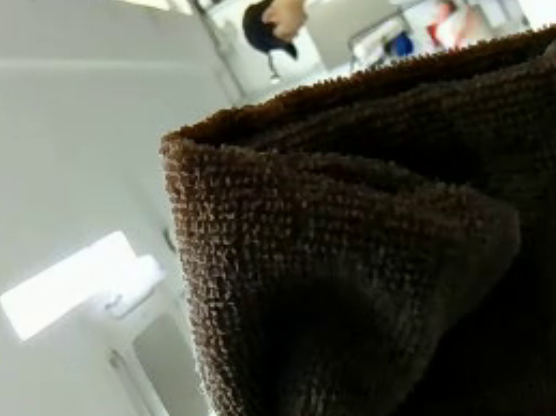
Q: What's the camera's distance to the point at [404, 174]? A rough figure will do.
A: The depth at the point at [404, 174] is 0.12 metres.
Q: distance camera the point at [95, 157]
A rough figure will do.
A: The depth of the point at [95, 157] is 3.55 metres.
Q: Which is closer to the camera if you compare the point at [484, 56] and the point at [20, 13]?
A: Of the point at [484, 56] and the point at [20, 13], the camera is closer to the point at [484, 56].
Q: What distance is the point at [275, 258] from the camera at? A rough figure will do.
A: Measured from the camera, the point at [275, 258] is 0.12 metres away.
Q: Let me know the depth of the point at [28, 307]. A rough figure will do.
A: The depth at the point at [28, 307] is 2.65 metres.
